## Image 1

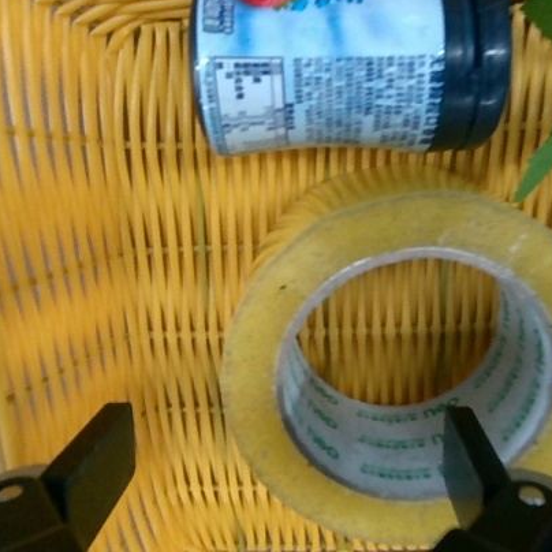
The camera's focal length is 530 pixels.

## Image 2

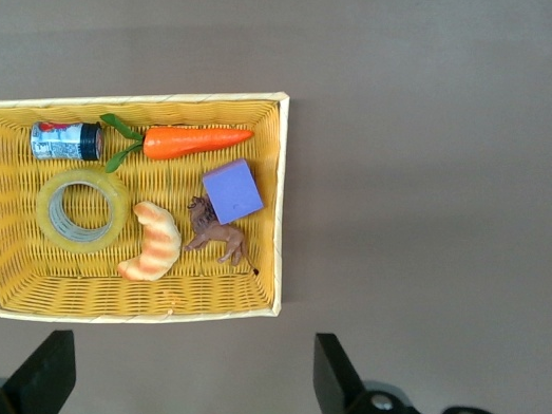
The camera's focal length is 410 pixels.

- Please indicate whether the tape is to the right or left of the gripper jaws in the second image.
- Left.
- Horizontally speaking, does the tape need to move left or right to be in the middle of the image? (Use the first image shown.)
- Left.
